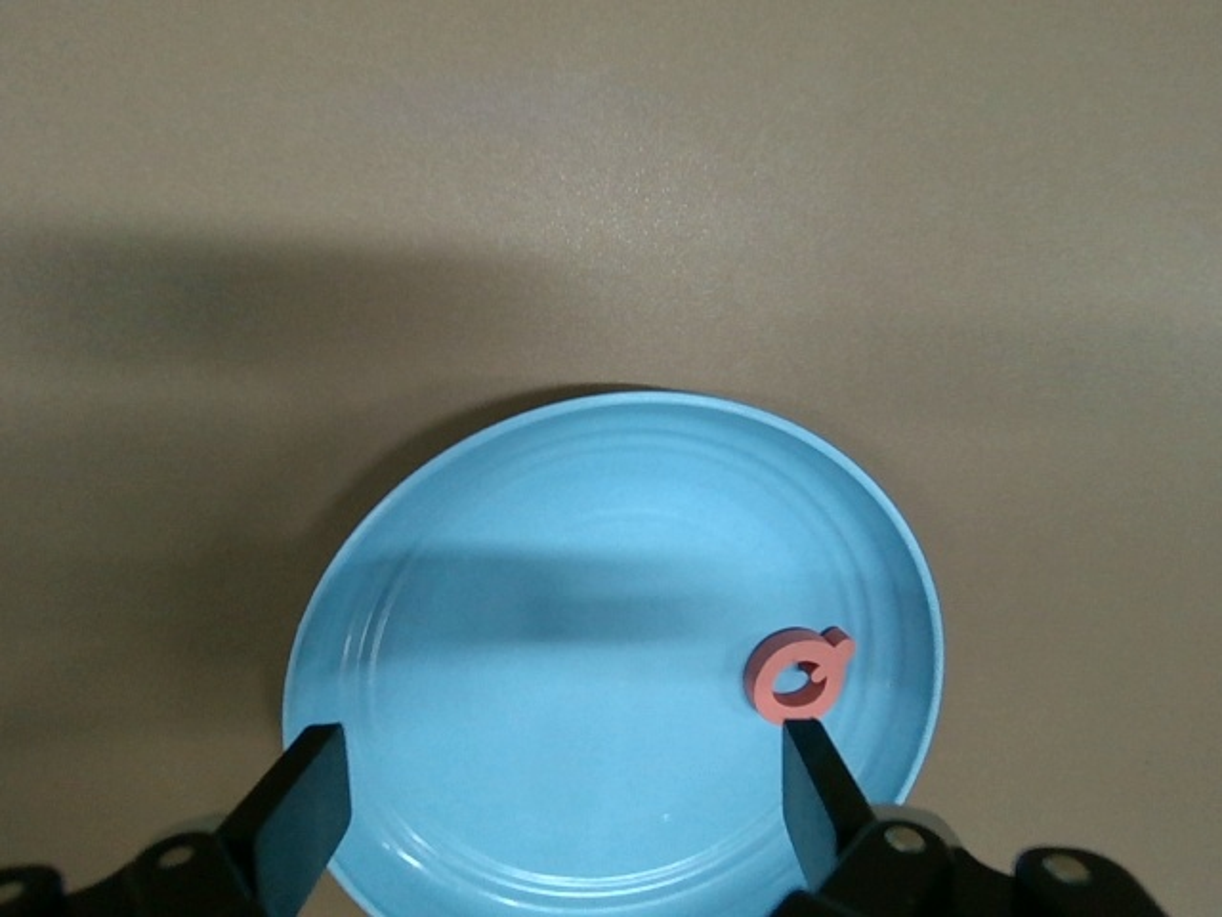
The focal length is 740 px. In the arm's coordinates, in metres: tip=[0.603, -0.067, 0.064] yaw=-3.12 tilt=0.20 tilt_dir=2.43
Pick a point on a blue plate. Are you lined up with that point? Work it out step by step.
Blue plate: at (527, 639)
Going straight down, the gripper lands at: (545, 605)
Error right in the picture ≈ -0.005 m
Error up in the picture ≈ -0.011 m
Picture right, in the arm's axes = (cos(yaw), sin(yaw)) = (cos(-3.12), sin(-3.12)) = (-1.000, -0.022)
Picture up, in the arm's axes = (-sin(yaw), cos(yaw)) = (0.022, -1.000)
Move = error right * picture right + error up * picture up = -0.005 * (-1.000, -0.022) + (-0.011) * (0.022, -1.000) = (0.005, 0.011) m
New position = tip + move = (0.603, -0.067) + (0.005, 0.011) = (0.608, -0.056) m
Distance to move = sqrt(0.005^2 + 0.011^2) = 0.012 m
Lined up (within 0.02 m)? 0.012 < 0.02, so yes
